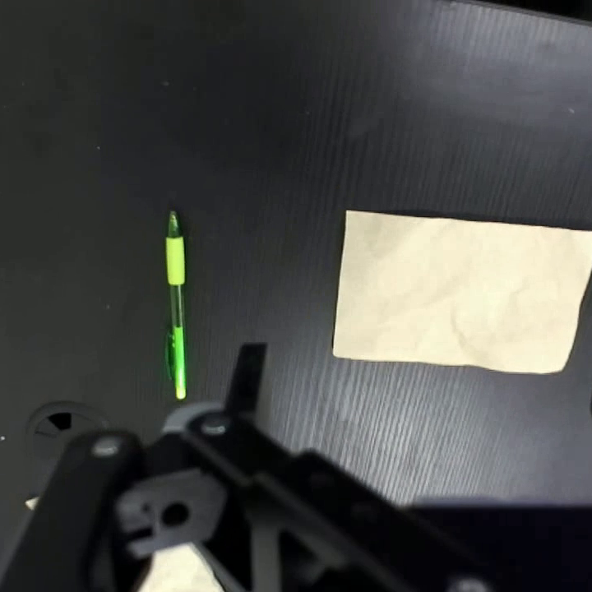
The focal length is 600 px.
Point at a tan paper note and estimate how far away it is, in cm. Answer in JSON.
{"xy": [463, 292], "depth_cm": 41.8}
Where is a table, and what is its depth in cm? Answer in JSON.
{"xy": [263, 270], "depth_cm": 41.4}
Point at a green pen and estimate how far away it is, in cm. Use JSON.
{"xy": [178, 307], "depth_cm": 42.3}
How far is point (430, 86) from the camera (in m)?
0.367
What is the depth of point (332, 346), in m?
0.437
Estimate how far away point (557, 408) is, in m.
0.455
